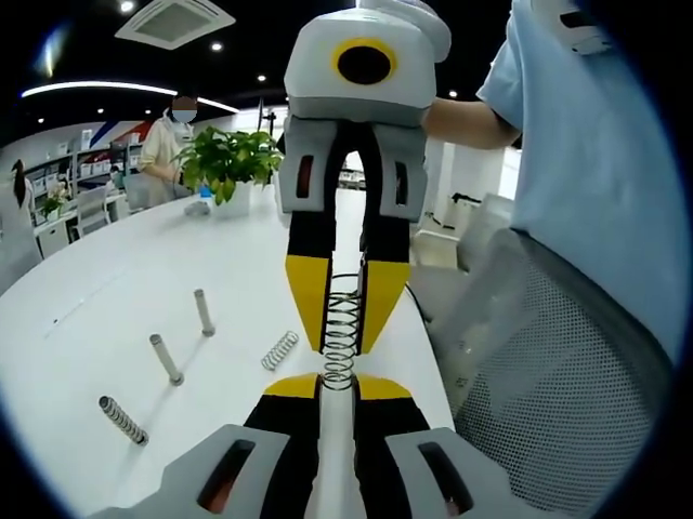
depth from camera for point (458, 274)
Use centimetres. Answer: 114.1 centimetres
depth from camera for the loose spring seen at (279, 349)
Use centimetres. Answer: 21.6 centimetres
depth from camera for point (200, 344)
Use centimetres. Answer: 21.2 centimetres
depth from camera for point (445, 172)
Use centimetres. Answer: 390.4 centimetres
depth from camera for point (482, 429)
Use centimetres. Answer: 14.6 centimetres
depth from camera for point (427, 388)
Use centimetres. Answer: 19.3 centimetres
